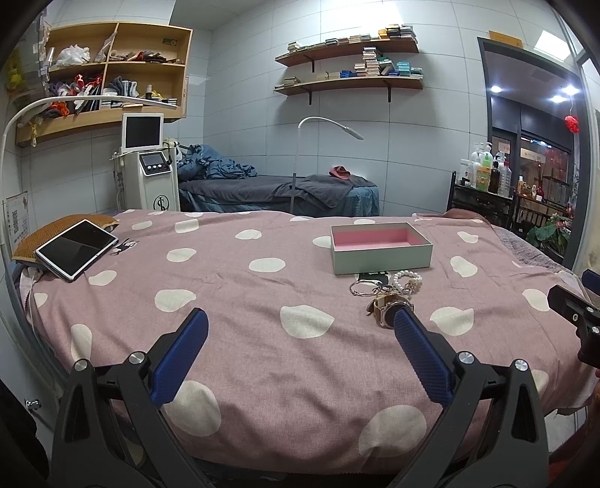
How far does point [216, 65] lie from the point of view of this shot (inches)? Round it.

around 86 inches

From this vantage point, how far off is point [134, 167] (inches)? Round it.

around 44 inches

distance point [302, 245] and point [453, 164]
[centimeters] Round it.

around 136 centimeters

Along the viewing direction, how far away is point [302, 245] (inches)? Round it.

around 21 inches

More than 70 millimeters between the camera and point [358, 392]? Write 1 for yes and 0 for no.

1

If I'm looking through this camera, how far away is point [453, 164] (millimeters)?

around 1242 millimeters

